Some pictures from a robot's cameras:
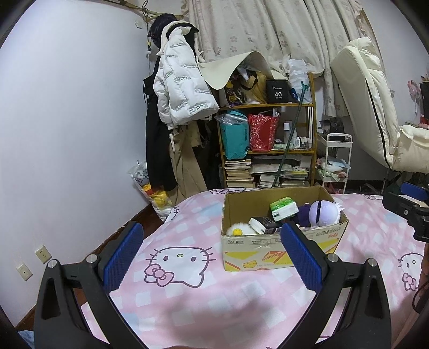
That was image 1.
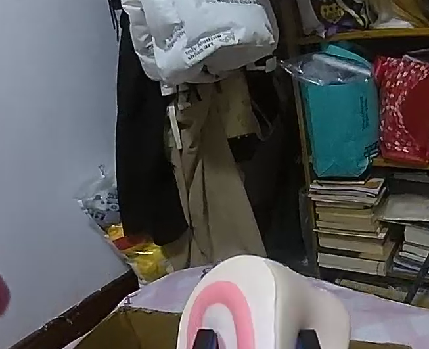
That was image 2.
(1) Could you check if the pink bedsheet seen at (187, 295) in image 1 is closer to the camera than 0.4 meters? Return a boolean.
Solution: true
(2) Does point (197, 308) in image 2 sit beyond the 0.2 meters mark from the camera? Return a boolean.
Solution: false
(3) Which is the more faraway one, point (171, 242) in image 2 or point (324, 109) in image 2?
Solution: It's point (171, 242) in image 2.
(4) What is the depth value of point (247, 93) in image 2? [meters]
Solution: The camera is 1.128 meters from point (247, 93) in image 2.
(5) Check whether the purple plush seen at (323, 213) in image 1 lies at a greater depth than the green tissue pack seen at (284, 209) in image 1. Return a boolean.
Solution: false
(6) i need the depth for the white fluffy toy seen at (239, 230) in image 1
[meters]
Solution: It's 0.253 meters away.
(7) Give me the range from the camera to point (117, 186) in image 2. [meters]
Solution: Around 1.143 meters.
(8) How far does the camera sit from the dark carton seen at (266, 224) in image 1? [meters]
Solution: Maybe 0.286 meters.
